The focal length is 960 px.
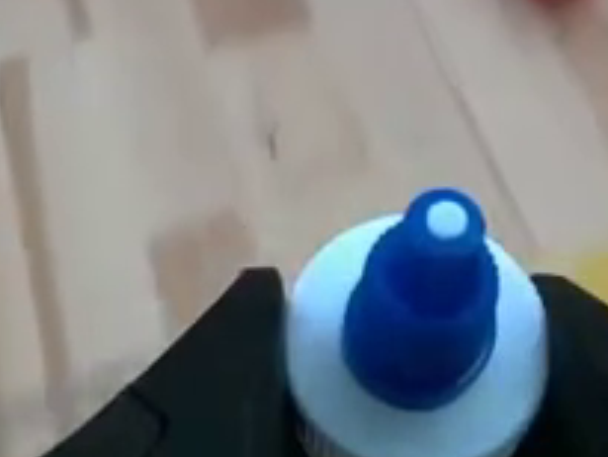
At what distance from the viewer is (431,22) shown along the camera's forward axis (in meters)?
0.39

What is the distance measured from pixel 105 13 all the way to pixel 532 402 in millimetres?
349

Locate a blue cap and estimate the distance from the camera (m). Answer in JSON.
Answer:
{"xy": [425, 307], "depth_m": 0.080}

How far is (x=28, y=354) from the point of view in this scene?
1.106 ft

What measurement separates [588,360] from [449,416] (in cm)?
1.4

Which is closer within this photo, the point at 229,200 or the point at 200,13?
the point at 229,200

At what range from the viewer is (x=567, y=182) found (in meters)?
0.35

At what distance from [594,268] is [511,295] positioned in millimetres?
255

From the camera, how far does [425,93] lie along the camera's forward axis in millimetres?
376

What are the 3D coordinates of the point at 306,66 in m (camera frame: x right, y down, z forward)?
(0.001, -0.066, 0.386)

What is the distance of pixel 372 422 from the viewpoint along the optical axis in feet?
0.29

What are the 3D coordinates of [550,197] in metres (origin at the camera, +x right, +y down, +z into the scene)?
(0.090, -0.012, 0.352)

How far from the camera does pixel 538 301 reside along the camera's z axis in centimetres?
9.8

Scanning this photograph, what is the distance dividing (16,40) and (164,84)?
7.0 centimetres

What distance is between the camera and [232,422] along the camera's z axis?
0.234 ft

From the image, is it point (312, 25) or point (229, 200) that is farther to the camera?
point (312, 25)

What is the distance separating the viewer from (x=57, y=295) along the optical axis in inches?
13.67
